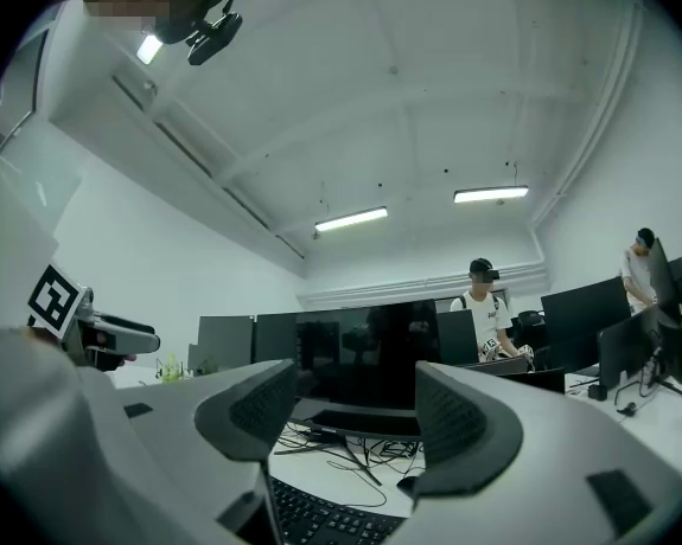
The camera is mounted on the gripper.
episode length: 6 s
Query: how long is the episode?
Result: The episode is 6 s long.
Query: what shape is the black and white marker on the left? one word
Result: Square
Query: In the actual world, the point at <288, 271> is how far from the point at <389, 296>? No need to be exact.
Result: 8 feet
Query: If I'm looking through this camera, how far away is the person near <482, 311>? No need to be exact.
Result: 4 feet
Query: Check whether the point at <389, 296> lies at a greater depth than the point at <422, 206>.
Result: yes
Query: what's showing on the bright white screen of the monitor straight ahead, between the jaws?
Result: Nothing, that screen is dark.
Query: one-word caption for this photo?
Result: Office
